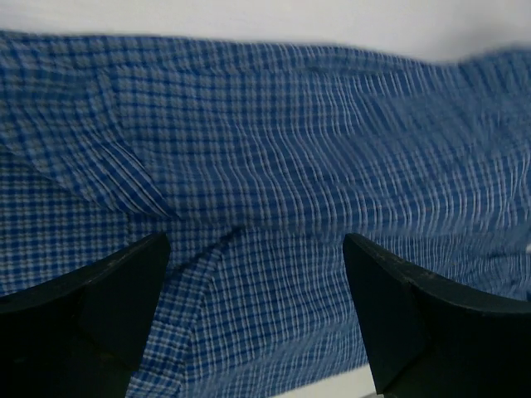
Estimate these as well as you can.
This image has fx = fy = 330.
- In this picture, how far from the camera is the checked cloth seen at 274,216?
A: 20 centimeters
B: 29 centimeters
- A
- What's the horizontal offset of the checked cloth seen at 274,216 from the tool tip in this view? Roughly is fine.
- right 1 centimeter
